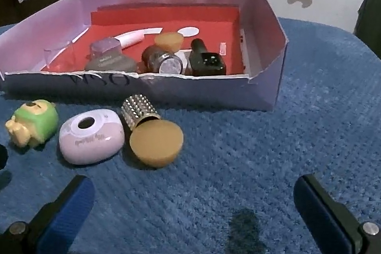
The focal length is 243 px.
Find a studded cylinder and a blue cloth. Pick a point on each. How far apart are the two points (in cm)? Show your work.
Studded cylinder: at (139, 112), depth ≈ 17.7 cm
Blue cloth: at (351, 129), depth ≈ 18.9 cm
Offset across the image ≈ 18.6 cm
Depth offset = 18.9 - 17.7 = 1.2 cm
Straight-line distance = √(offset across the image² + depth offset²) = √(18.6² + 1.2²) = 18.6 cm
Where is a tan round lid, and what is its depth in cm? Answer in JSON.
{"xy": [155, 141], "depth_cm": 16.3}
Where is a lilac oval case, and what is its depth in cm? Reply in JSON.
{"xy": [92, 136], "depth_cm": 15.7}
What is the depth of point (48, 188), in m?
0.146
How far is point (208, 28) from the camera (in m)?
0.353
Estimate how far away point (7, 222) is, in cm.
11.9
